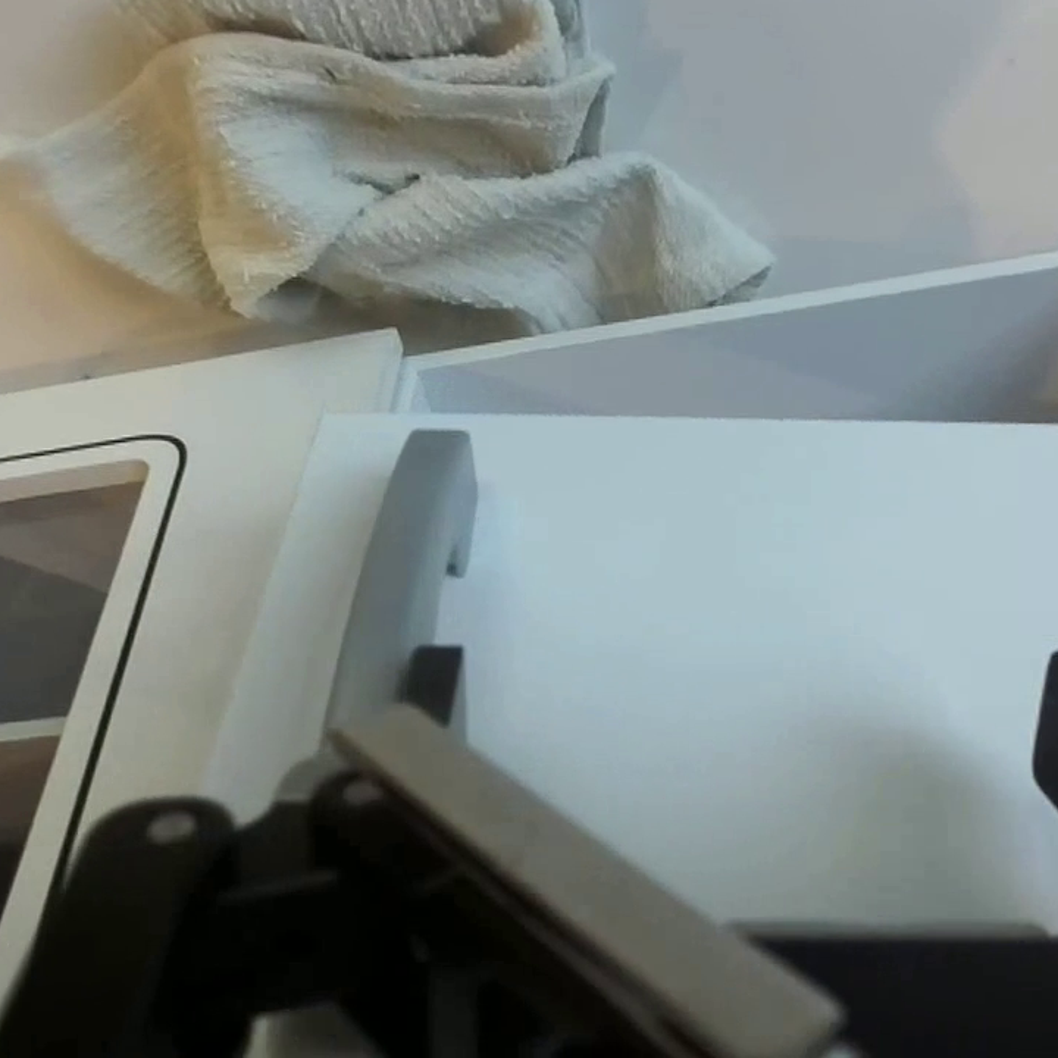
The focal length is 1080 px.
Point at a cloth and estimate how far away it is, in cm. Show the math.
Position in the image: (343, 144)
Opposite edges: (6, 165), (661, 165)
Apparent span = 661 - 6 = 655 px
Physical span ≈ 22.1 cm
Distance = focal length × physical span / apparent span = 1080 × 22.1 / 655 = 36.4 cm
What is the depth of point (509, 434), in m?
0.266
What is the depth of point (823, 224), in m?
0.392
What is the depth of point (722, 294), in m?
0.393
